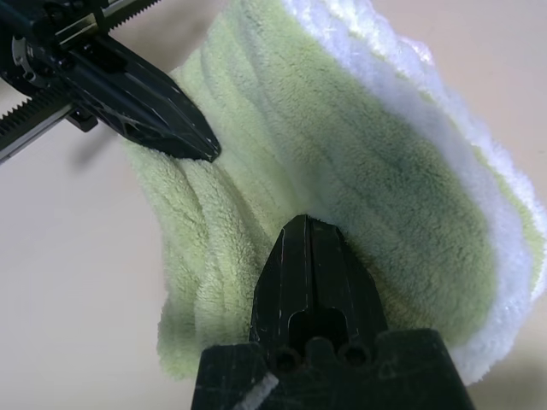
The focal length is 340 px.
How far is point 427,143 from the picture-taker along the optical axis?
11.3 centimetres

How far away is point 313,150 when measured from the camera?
12.6 cm

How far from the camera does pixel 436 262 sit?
10.0 centimetres

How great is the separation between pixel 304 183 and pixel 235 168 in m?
0.034

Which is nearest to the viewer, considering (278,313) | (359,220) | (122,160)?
(278,313)

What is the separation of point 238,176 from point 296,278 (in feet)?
0.209

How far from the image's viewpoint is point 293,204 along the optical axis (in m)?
0.129

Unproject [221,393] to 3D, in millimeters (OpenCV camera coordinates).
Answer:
(-8, 32, 57)

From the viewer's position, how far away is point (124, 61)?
0.499 feet

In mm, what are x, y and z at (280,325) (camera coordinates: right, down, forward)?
(3, 28, 78)

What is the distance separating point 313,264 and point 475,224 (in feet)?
0.170

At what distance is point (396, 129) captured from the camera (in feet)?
0.384

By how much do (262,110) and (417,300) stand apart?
0.300 feet

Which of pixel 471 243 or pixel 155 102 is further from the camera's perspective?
pixel 155 102

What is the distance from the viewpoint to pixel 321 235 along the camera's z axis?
113 mm

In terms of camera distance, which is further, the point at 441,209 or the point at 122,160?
the point at 122,160

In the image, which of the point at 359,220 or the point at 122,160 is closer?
the point at 359,220

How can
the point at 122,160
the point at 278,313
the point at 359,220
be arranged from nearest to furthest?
the point at 278,313, the point at 359,220, the point at 122,160

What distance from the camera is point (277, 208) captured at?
0.132 metres

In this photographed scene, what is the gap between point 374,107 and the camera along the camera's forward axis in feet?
0.402

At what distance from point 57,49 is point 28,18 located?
0.044ft

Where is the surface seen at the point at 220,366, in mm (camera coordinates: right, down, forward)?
(-9, 30, 62)

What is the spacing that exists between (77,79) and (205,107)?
0.184 feet
